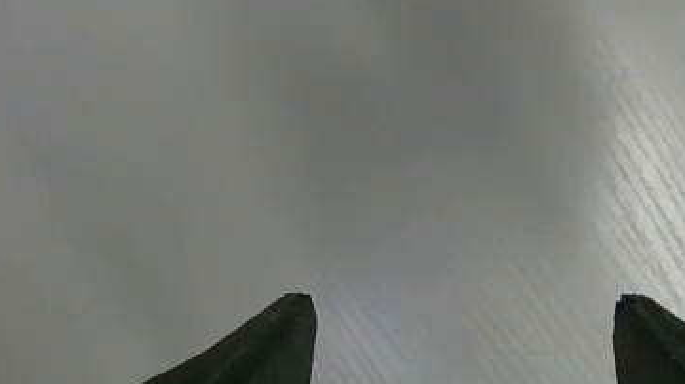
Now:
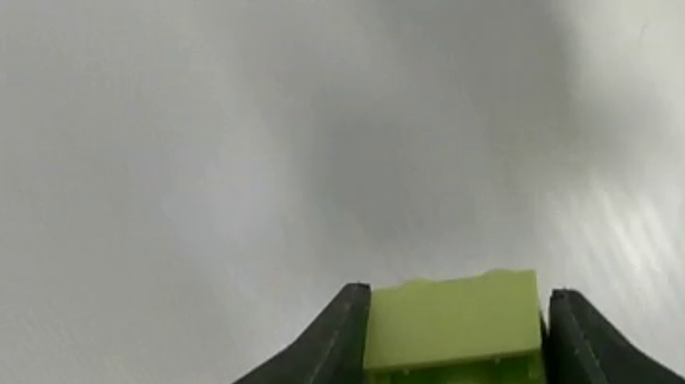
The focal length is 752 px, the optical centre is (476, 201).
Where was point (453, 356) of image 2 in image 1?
out of view
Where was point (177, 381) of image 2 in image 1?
out of view
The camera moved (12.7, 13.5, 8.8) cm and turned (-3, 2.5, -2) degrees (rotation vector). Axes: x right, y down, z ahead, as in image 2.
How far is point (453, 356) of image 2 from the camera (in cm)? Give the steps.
In image 1: out of view, so can't triangulate
Depth ≈ 12.6 cm
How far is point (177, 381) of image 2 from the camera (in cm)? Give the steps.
In image 1: out of view, so can't triangulate
Depth ≈ 24.7 cm
